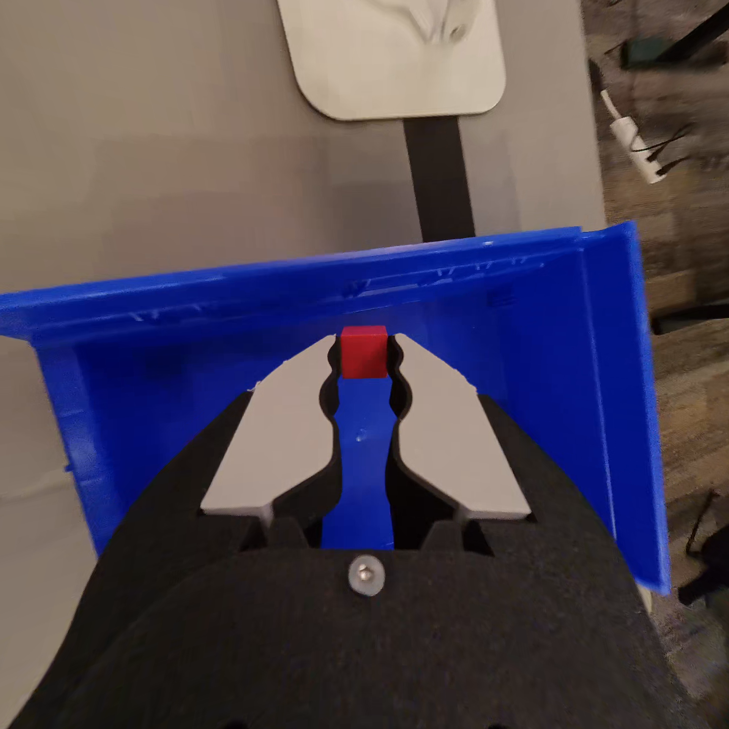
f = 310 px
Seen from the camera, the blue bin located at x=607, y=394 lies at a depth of 19 centimeters.
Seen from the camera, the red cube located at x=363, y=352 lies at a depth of 13 centimeters.
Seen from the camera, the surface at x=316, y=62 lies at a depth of 21 centimeters.
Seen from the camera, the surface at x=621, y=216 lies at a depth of 121 centimeters.
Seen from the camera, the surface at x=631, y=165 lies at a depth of 120 centimeters.
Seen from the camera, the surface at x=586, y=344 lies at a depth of 19 centimeters.
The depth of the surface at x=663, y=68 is 122 centimeters.
